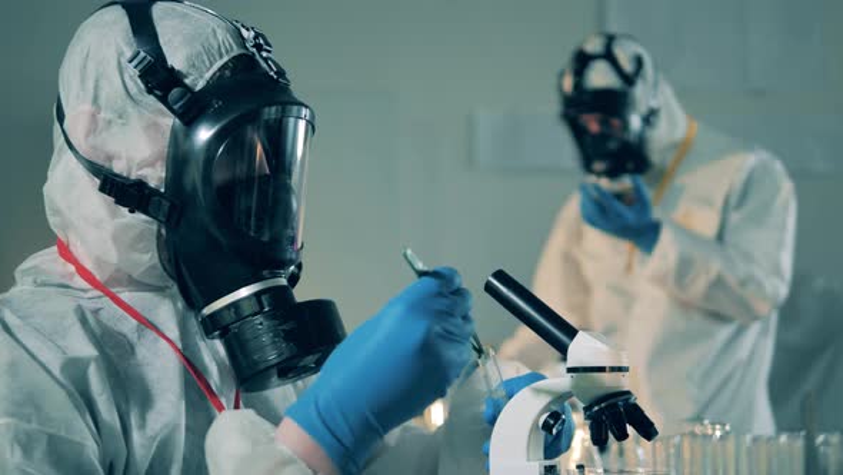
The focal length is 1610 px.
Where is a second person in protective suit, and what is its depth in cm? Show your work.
Pixel: (666, 243)
Edge pixels: (603, 35), (720, 421)
Size in pixels = sqrt((720 - 603)^2 + (421 - 35)^2) = 403 px
True size ≈ 77.9 cm
Distance from the camera = focal length * true size / size in pixels = 1610 * 77.9 / 403 = 311.2 cm
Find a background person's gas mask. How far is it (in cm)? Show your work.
Pixel: (609, 106)
Edge pixels: (602, 35), (616, 178)
Size in pixels = sqrt((616 - 602)^2 + (178 - 35)^2) = 144 px
True size ≈ 27.7 cm
Distance from the camera = focal length * true size / size in pixels = 1610 * 27.7 / 144 = 309.7 cm
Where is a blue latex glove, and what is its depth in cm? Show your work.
Pixel: (549, 441)
Edge pixels: (502, 384), (569, 444)
Size in pixels = sqrt((569 - 502)^2 + (444 - 384)^2) = 90 px
True size ≈ 10.1 cm
Distance from the camera = focal length * true size / size in pixels = 1610 * 10.1 / 90 = 180.7 cm
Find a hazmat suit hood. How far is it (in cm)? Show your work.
Pixel: (639, 89)
Edge pixels: (585, 40), (680, 142)
Size in pixels = sqrt((680 - 585)^2 + (142 - 40)^2) = 139 px
True size ≈ 27.3 cm
Distance from the camera = focal length * true size / size in pixels = 1610 * 27.3 / 139 = 316.2 cm
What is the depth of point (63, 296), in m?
1.875
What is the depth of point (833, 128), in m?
3.693
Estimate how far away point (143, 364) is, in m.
1.875
